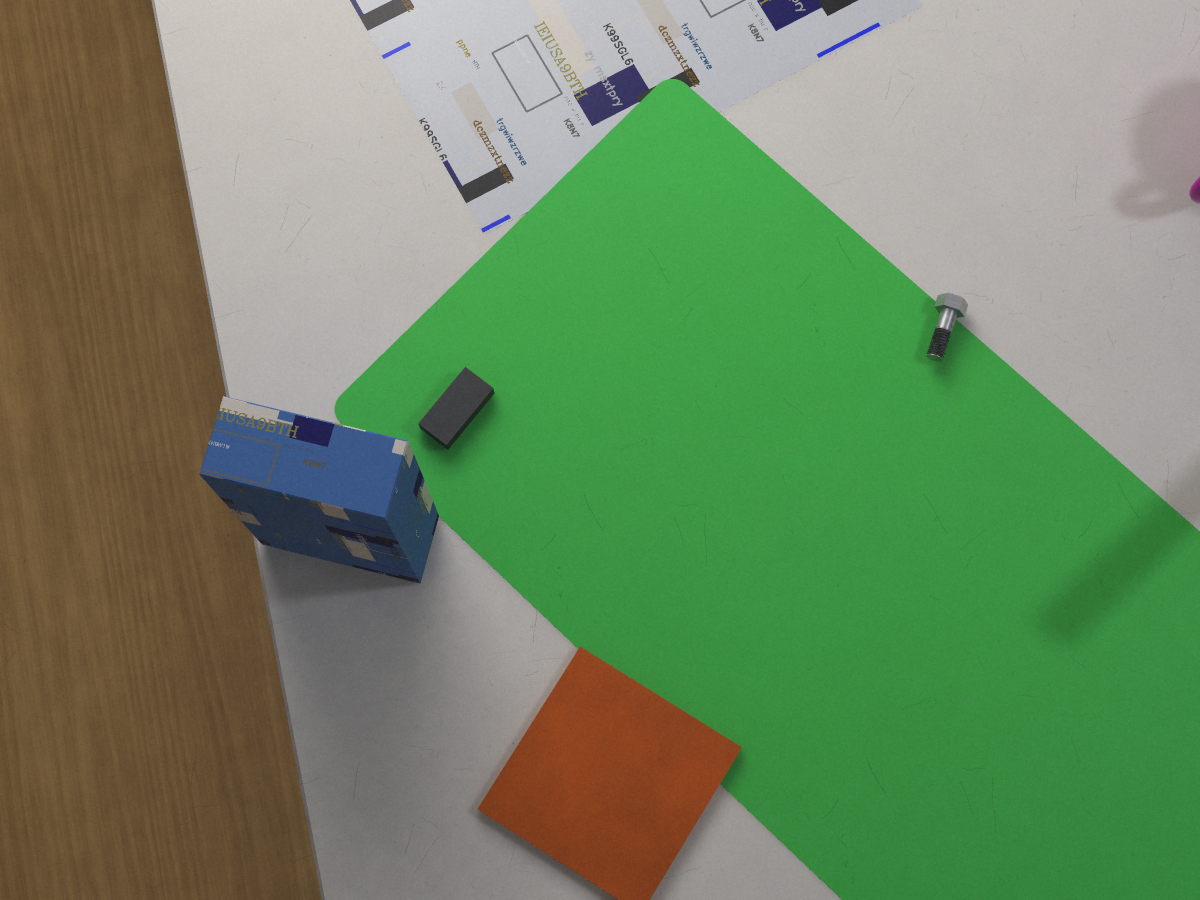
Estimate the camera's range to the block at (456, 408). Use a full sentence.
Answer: The block at (456, 408) is at a depth of 108.1 centimetres.
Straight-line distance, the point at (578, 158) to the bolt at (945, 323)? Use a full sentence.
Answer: The point at (578, 158) and the bolt at (945, 323) sit about 23.3 centimetres from each other.
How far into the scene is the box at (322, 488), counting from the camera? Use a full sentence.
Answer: From the lens, the box at (322, 488) is about 90.6 centimetres away.
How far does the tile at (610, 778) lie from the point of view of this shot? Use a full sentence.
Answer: In camera coordinates, the tile at (610, 778) has a depth of 103.7 centimetres.
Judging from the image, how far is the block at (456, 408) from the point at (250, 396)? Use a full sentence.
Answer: The distance separating the block at (456, 408) and the point at (250, 396) is roughly 11.9 centimetres.
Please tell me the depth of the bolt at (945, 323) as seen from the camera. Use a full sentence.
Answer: The distance between the lens and the bolt at (945, 323) is 109.1 centimetres.
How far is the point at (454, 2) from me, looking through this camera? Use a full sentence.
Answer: The camera is separated from the point at (454, 2) by 115.4 centimetres.
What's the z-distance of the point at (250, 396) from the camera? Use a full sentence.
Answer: The point at (250, 396) has a depth from the camera of 109.6 centimetres.
